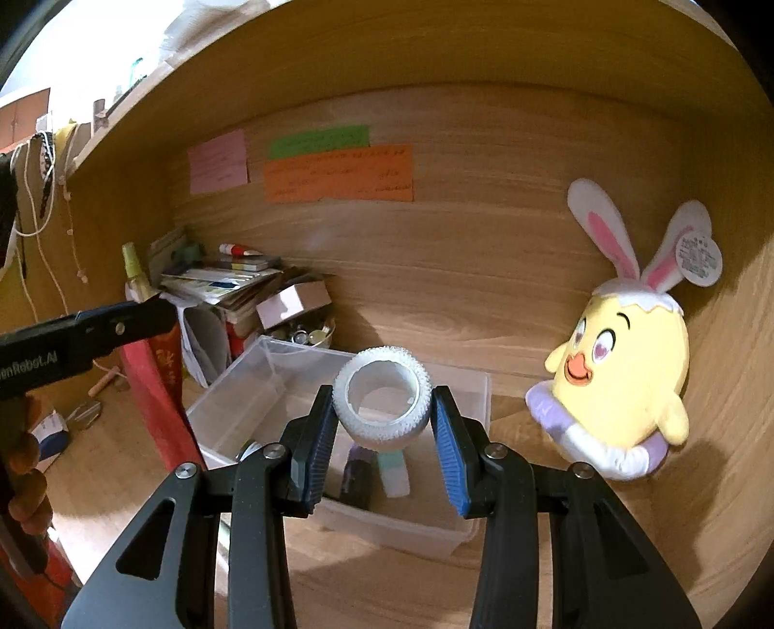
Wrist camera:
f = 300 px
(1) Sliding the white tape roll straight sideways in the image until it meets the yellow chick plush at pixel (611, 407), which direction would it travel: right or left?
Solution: right
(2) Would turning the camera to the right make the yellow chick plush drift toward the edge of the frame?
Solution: no
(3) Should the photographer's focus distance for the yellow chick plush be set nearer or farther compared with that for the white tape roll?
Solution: farther
